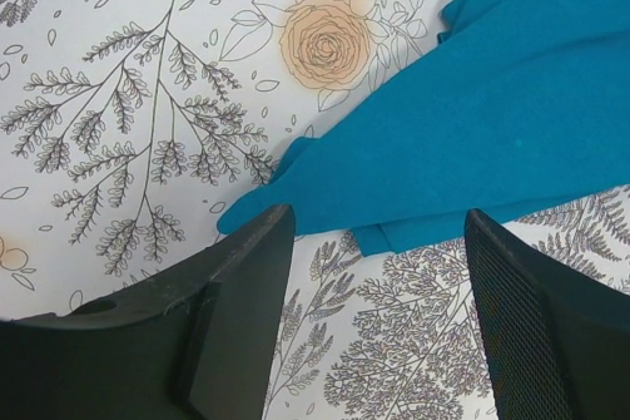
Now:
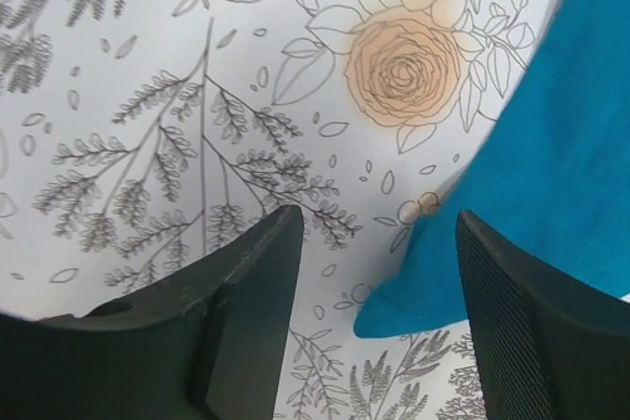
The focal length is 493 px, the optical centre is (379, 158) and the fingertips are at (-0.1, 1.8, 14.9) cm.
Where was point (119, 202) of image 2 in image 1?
[77, 129]
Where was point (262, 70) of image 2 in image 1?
[214, 32]
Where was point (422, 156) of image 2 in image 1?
[337, 115]
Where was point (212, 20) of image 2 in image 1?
out of view
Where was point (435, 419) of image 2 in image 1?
[339, 361]
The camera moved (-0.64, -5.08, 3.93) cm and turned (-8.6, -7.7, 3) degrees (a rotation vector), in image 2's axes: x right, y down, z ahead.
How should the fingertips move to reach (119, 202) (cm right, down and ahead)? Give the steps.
Match in image 1: (77, 129)
Lens distortion: small
With the camera's turn undone = (77, 129) rotated by (8.6, 7.7, -3) degrees = (155, 72)
Parallax in y = 72 − 202 = -130 px
Pixels from centre = 72 − 158 = -86 px
Depth = (focal length × move down − pixels from centre × move ahead) ÷ parallax = (493 × (-5.08) − (-86) × 3.93) ÷ (-130) = (-2504.44 − (-337.98)) ÷ (-130) = -2166.46 ÷ (-130) = 16.7 cm
Right of the camera = (x − centre x) × depth ÷ focal length = (119 − 379) × 16.7 ÷ 493 = -8.8 cm
Down from the camera = (y − centre y) × depth ÷ focal length = (202 − 158) × 16.7 ÷ 493 = 1.5 cm
Offset = (right, down, depth) − fingertips = (-8.8, 1.5, 16.7) − (-0.1, 1.8, 14.9) = (-8.7, -0.3, 1.8) cm
Would closing now pinch that exact spot? no
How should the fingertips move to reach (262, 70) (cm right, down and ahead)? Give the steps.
Match in image 1: (214, 32)
Lens distortion: small
With the camera's turn undone = (214, 32) rotated by (8.6, 7.7, -3) degrees = (270, -37)
Parallax in y = -37 − 70 = -107 px
Pixels from centre = -37 − 158 = -195 px
Depth = (focal length × move down − pixels from centre × move ahead) ÷ parallax = (493 × (-5.08) − (-195) × 3.93) ÷ (-107) = (-2504.44 − (-766.35)) ÷ (-107) = -1738.09 ÷ (-107) = 16.2 cm
Right of the camera = (x − centre x) × depth ÷ focal length = (262 − 379) × 16.2 ÷ 493 = -3.8 cm
Down from the camera = (y − centre y) × depth ÷ focal length = (70 − 158) × 16.2 ÷ 493 = -2.9 cm
Offset = (right, down, depth) − fingertips = (-3.8, -2.9, 16.2) − (-0.1, 1.8, 14.9) = (-3.7, -4.7, 1.3) cm
Would closing now pinch that exact spot? no
